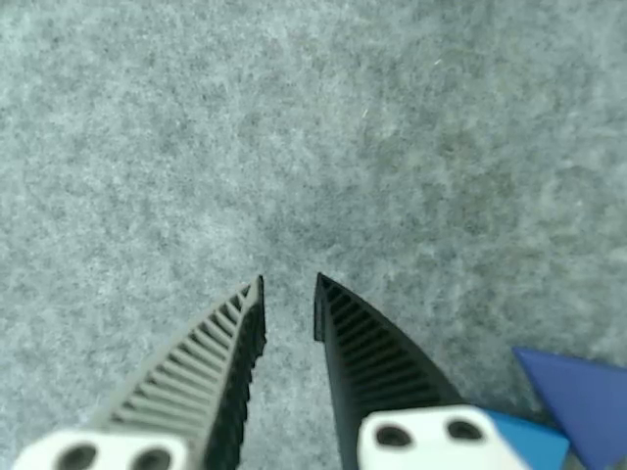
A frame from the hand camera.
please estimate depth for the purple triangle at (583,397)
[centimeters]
13.2 cm
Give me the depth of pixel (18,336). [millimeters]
150 mm
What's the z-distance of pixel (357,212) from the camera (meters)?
0.140 m
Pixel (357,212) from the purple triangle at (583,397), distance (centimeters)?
8.7 cm
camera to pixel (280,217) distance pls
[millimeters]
142 mm
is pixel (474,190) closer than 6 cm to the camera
no
